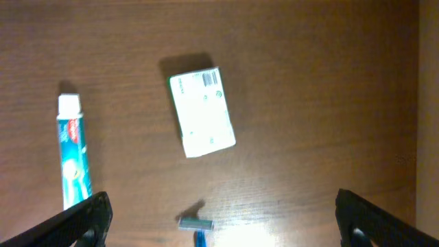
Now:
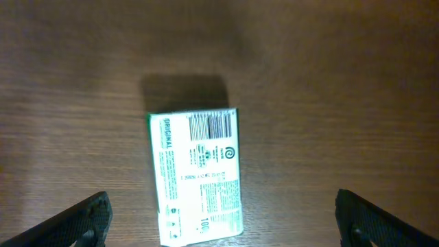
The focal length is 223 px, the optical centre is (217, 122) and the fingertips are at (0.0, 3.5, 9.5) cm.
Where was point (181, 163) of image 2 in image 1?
[191, 103]
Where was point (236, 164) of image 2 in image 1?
[223, 100]
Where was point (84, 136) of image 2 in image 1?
[130, 101]
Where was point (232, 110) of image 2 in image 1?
[216, 69]
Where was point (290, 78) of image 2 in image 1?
[250, 48]
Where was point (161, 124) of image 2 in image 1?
[176, 82]
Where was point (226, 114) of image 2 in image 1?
[212, 72]
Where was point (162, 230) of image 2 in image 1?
[186, 146]
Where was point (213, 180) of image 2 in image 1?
[212, 110]
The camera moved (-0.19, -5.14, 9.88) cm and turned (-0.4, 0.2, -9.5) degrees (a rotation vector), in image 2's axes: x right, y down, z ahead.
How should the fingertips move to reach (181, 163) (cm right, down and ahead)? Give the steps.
In image 1: (191, 103)
Lens distortion: small
Without the rotation = (191, 103) rotated by (0.4, -0.2, 9.5) degrees = (194, 97)
Disparity in y = 97 − 163 = -66 px
Pixels from centre = 97 − 122 = -25 px
Depth = (focal length × move down − pixels from centre × move ahead) ÷ disparity = (223 × (-5.14) − (-25) × 9.88) ÷ (-66) = (-1146.22 − (-247)) ÷ (-66) = -899.22 ÷ (-66) = 13.6 cm
Right of the camera = (x − centre x) × depth ÷ focal length = (181 − 217) × 13.6 ÷ 223 = -2.2 cm
Down from the camera = (y − centre y) × depth ÷ focal length = (163 − 122) × 13.6 ÷ 223 = 2.5 cm
Offset = (right, down, depth) − fingertips = (-2.2, 2.5, 13.6) − (0.0, 3.5, 9.5) = (-2.2, -1.0, 4.1) cm
Between the fingers? no
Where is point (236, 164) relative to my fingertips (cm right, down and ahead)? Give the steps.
In image 1: (223, 100)
Lens distortion: small
Without the rotation = (223, 100) rotated by (0.4, -0.2, 9.5) degrees = (226, 100)
Disparity in y = 100 − 164 = -64 px
Pixels from centre = 100 − 122 = -22 px
Depth = (focal length × move down − pixels from centre × move ahead) ÷ disparity = (223 × (-5.14) − (-22) × 9.88) ÷ (-64) = (-1146.22 − (-217.36)) ÷ (-64) = -928.86 ÷ (-64) = 14.5 cm
Right of the camera = (x − centre x) × depth ÷ focal length = (236 − 217) × 14.5 ÷ 223 = 1.2 cm
Down from the camera = (y − centre y) × depth ÷ focal length = (164 − 122) × 14.5 ÷ 223 = 2.7 cm
Offset = (right, down, depth) − fingertips = (1.2, 2.7, 14.5) − (0.0, 3.5, 9.5) = (1.2, -0.8, 5.0) cm
Between the fingers? no
